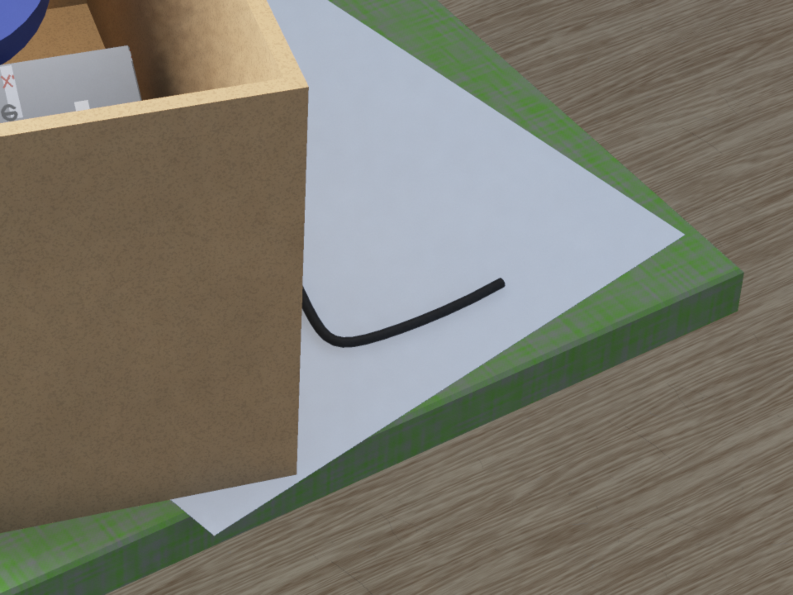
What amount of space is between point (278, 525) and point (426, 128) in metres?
1.046

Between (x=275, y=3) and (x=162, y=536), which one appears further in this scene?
(x=275, y=3)

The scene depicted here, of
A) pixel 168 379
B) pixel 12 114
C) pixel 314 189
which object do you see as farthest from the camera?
pixel 314 189

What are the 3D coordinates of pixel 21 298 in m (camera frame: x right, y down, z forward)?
(-0.154, 0.001, 1.181)

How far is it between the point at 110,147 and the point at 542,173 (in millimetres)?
378

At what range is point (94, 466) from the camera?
4.125ft

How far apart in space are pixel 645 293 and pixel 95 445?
0.304 meters

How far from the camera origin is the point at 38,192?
1.147 meters

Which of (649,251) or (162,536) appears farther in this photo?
(649,251)

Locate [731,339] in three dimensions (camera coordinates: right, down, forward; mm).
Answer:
(314, 39, 2702)

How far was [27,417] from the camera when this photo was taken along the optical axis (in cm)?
122.6

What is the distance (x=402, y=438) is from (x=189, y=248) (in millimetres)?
193

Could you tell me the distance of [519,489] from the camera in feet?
8.335

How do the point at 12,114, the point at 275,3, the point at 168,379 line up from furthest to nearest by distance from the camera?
the point at 275,3 > the point at 12,114 > the point at 168,379

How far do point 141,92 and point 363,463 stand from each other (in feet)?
0.801

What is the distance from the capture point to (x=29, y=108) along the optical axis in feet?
4.435

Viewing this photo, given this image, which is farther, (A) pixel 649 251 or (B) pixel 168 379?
(A) pixel 649 251

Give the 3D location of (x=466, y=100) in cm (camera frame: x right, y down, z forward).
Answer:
(3.7, -10.4, 151.4)

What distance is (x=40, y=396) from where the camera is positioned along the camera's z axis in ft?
4.003

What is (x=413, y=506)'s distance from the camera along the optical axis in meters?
2.519

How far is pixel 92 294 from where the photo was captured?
1.192m

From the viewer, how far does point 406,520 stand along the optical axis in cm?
250.6

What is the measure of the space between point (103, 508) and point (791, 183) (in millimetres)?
1701
